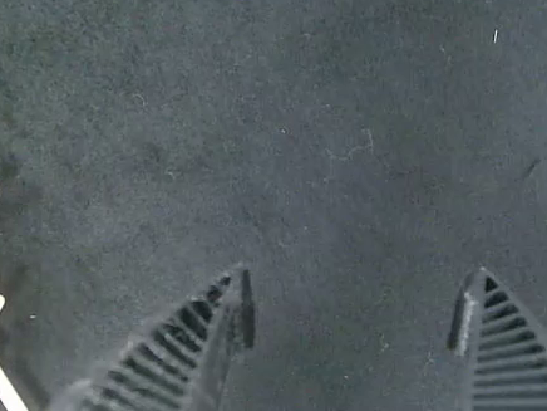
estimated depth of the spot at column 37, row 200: 228mm
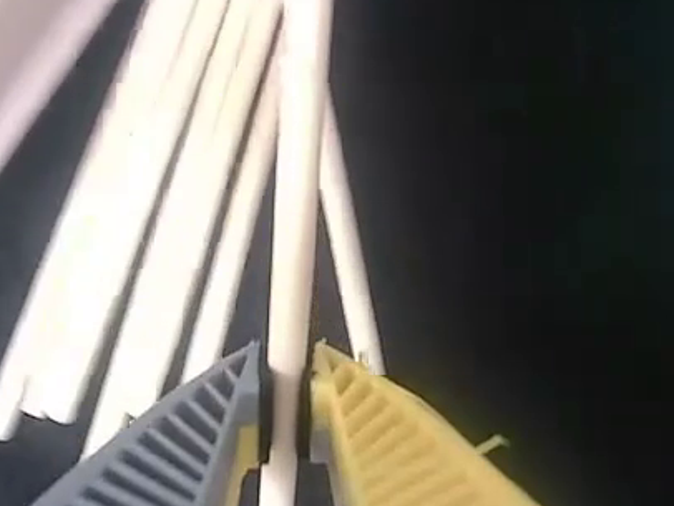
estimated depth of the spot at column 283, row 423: 132mm
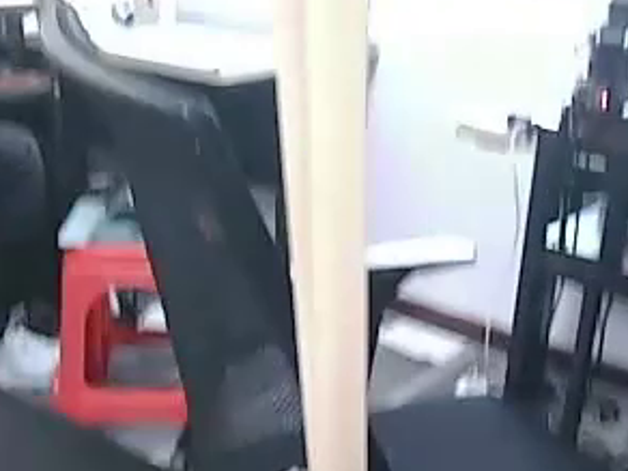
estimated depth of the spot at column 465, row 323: 2081mm
